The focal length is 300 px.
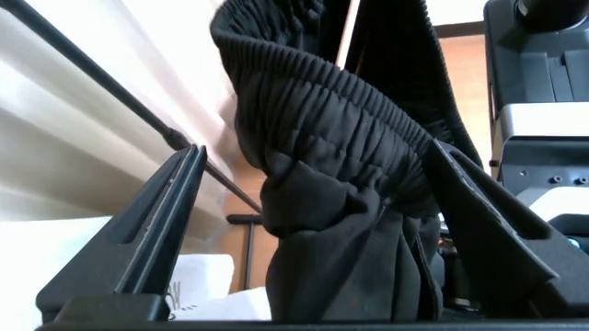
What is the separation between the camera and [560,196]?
1.228 feet

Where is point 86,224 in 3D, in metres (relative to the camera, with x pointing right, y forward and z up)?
(-0.386, 0.558, -0.110)

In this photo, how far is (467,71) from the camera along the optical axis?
56.15 inches

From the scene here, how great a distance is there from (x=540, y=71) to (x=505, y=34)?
0.08 meters

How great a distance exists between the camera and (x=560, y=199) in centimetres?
37.3

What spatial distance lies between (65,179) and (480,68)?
65.23 inches

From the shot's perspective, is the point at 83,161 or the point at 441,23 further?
the point at 441,23

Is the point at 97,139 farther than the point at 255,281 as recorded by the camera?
No

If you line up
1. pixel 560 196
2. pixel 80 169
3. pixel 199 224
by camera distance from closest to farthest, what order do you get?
pixel 560 196
pixel 80 169
pixel 199 224

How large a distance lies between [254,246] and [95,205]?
73.4 cm

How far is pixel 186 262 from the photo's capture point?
0.69 meters

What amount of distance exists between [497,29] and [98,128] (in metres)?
0.79

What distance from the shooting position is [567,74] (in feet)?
1.39

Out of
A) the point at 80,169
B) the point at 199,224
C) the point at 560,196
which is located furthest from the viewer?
the point at 199,224

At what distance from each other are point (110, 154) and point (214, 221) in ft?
1.95

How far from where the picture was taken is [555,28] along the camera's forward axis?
427 millimetres

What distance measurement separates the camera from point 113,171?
2.356ft

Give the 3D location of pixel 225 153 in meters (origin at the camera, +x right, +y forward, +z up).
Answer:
(-0.280, 1.281, 0.056)

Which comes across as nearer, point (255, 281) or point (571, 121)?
point (571, 121)

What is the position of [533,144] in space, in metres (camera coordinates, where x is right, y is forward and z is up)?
(0.329, 0.405, 0.029)

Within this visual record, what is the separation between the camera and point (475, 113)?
1.35 meters

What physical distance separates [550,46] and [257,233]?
113.3cm

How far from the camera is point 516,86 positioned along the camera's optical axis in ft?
1.43
